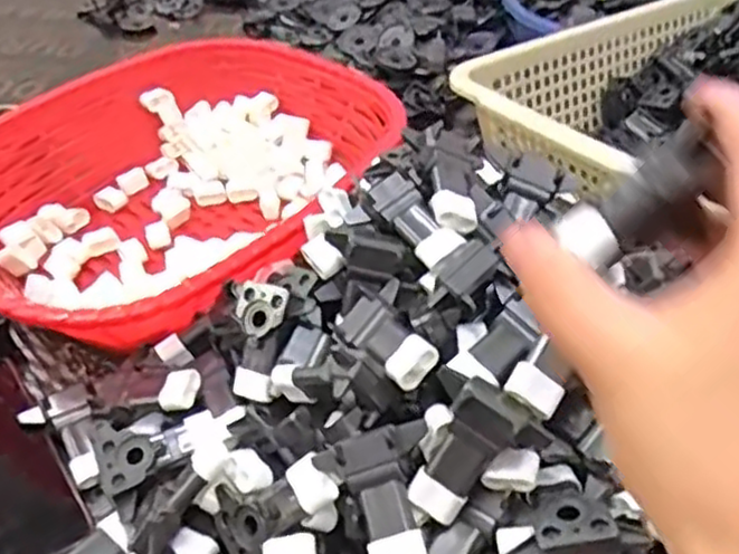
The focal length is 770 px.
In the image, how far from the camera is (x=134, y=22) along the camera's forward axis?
0.924m

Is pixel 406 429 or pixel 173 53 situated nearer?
pixel 406 429

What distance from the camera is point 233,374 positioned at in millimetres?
460

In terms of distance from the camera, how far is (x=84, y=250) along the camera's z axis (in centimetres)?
59.0

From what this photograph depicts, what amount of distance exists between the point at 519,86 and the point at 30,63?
0.555 meters

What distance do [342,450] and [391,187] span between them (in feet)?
0.518

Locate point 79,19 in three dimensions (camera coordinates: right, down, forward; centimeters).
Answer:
(-35.6, -31.7, 94.8)

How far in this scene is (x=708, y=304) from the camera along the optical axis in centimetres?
20.4

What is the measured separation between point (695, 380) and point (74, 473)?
372 mm

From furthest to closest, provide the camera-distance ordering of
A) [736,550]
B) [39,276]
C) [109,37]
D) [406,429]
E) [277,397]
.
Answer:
[109,37] → [39,276] → [277,397] → [406,429] → [736,550]

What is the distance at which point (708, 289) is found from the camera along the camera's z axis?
207mm

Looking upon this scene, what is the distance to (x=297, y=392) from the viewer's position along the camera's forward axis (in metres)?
0.420

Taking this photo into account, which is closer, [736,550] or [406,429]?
[736,550]

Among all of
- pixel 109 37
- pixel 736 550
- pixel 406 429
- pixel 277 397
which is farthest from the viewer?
pixel 109 37

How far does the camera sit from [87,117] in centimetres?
63.7

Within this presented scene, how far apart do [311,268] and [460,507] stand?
0.551ft

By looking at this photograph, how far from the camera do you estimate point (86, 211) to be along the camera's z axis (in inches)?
24.66

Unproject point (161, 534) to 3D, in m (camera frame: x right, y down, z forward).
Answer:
(-0.107, 0.132, 0.396)

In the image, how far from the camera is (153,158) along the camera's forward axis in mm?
676

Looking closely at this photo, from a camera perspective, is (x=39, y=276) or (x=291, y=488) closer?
(x=291, y=488)

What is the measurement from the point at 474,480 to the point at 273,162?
387 millimetres

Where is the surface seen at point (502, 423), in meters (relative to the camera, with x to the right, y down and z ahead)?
(0.059, 0.065, 0.342)

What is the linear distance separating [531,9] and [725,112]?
23.09 inches
